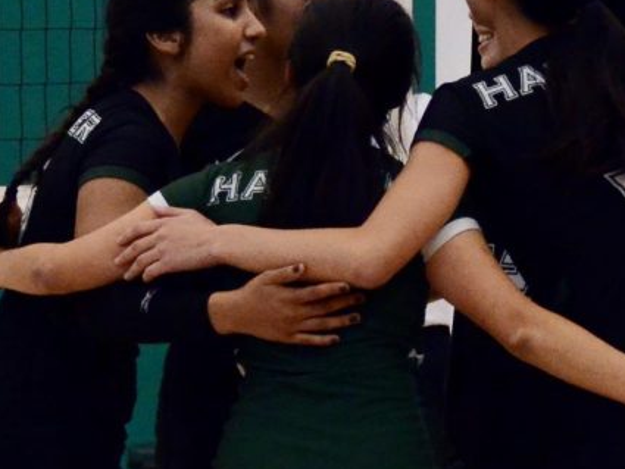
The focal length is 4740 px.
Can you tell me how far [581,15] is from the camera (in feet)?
19.3

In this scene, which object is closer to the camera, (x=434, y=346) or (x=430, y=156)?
(x=430, y=156)

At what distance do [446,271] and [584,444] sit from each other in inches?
10.6

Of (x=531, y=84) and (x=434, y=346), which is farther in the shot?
(x=434, y=346)

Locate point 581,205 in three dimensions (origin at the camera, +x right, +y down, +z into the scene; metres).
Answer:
(0.33, -0.04, 5.75)

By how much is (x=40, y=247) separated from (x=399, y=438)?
2.26 ft

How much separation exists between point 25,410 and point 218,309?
582 mm

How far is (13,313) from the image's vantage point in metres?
6.39

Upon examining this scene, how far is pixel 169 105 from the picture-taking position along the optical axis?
6.51 m

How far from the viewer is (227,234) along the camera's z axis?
5768 millimetres

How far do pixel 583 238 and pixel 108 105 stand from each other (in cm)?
87

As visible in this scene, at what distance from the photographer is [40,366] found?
6.31m

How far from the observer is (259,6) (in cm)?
691

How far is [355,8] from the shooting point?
19.4 feet

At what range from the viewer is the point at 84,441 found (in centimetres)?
628

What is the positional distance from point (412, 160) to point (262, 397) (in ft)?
1.12

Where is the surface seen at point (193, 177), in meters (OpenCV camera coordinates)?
(-0.15, -0.07, 5.97)

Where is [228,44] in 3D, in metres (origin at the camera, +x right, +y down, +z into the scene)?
(-0.11, -0.26, 6.43)

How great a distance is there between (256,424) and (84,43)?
548 inches

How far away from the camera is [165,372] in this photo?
21.9ft

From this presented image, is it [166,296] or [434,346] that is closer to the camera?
[166,296]
